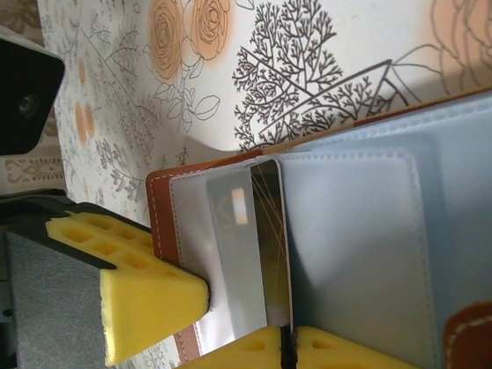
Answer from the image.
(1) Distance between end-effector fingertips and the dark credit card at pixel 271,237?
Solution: approximately 2.9 centimetres
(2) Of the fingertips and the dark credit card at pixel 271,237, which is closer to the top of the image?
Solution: the dark credit card at pixel 271,237
